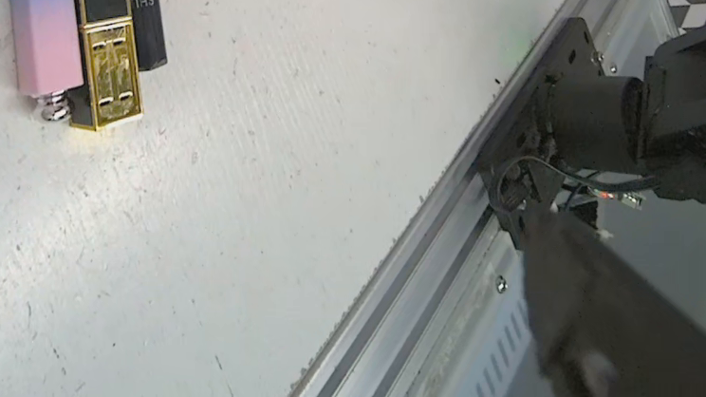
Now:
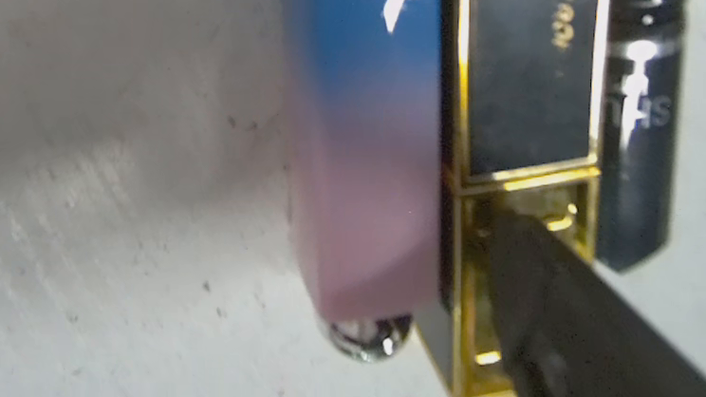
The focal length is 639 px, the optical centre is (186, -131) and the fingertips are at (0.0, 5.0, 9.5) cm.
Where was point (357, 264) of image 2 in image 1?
[48, 67]
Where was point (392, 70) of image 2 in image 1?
out of view
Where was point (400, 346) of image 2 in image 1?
[71, 120]
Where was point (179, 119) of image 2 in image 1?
out of view
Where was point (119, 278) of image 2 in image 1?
out of view
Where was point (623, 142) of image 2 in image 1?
[139, 12]
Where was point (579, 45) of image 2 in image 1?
out of view
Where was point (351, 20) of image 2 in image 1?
out of view
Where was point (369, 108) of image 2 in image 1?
[47, 1]
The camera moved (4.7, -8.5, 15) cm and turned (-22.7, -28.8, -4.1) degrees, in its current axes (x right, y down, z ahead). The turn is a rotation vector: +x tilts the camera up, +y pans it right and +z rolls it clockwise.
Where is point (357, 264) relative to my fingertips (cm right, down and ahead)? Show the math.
Match in image 1: (48, 67)
Lens distortion: small
With the camera's turn undone = (48, 67) rotated by (22.7, 28.8, 4.1) degrees = (375, -195)
Disparity in y = -195 - 264 = -459 px
Pixels from centre = -195 - (-131) = -64 px
Depth = (focal length * move down - pixels from centre * move ahead) / disparity = (639 * (-8.5) - (-64) * 15) / (-459) = (-5431.5 - (-960)) / (-459) = -4471.5 / (-459) = 9.7 cm
Right of the camera ≈ 2.5 cm
Down from the camera ≈ 5.6 cm
From the fingertips = (right, down, depth) - fingertips = (2.5, 5.6, 9.7) - (0.0, 5.0, 9.5) = (2.5, 0.6, 0.2) cm
Is that point where the fingertips would close? maybe
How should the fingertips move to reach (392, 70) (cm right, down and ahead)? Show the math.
Match in image 1: out of view, so can't triangulate
Estimated depth ≈ 9.0 cm
Right of the camera ≈ 2.9 cm
Down from the camera ≈ 2.6 cm
From the fingertips = (right, down, depth) - fingertips = (2.9, 2.6, 9.0) - (0.0, 5.0, 9.5) = (2.9, -2.4, -0.5) cm
Is that point where the fingertips would close? no
